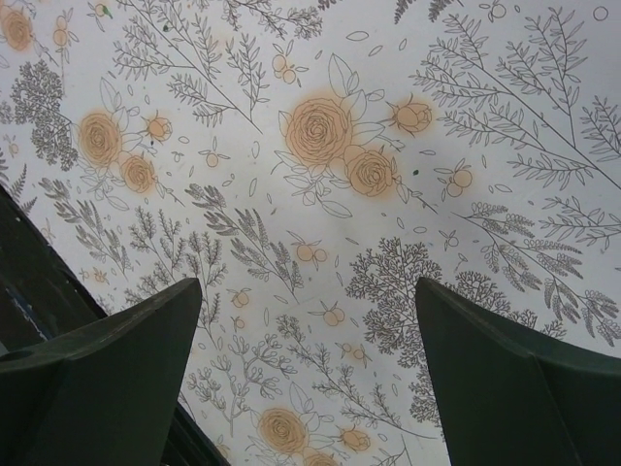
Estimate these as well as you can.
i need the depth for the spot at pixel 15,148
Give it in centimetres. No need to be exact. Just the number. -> 31
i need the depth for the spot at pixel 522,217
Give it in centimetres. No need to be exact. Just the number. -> 21
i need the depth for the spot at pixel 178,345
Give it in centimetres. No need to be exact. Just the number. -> 12
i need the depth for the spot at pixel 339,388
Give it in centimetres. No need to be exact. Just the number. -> 27
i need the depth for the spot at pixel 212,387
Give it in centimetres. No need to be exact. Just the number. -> 30
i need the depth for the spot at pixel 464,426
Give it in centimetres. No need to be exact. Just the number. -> 10
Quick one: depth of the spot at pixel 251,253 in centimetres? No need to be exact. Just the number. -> 27
